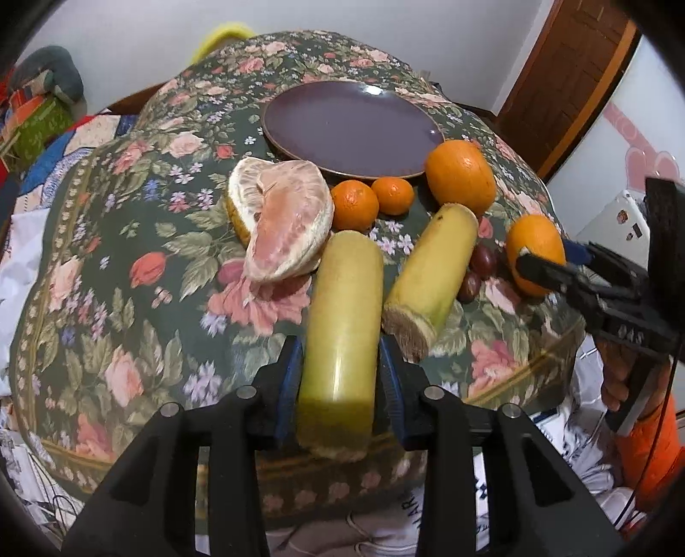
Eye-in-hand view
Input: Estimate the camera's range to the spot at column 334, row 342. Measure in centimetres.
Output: 11 cm, roughly.
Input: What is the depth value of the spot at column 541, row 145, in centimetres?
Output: I'd estimate 137 cm.
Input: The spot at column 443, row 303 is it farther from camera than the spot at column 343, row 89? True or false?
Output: false
